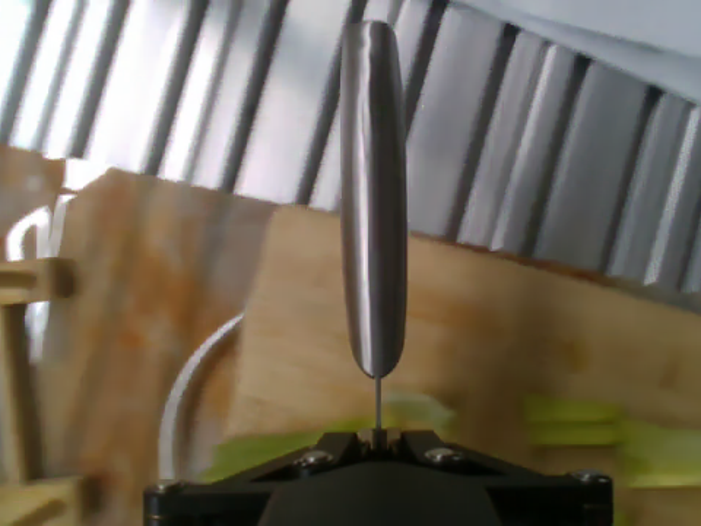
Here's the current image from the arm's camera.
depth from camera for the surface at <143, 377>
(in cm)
Looks like 34.3 centimetres.

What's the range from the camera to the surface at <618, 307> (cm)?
It's 30.6 centimetres away.

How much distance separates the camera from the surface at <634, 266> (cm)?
Maybe 32.3 centimetres.

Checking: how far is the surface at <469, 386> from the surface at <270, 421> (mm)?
About 96 millimetres apart.

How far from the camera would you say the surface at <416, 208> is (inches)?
It's roughly 13.1 inches from the lens.

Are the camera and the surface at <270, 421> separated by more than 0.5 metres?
no

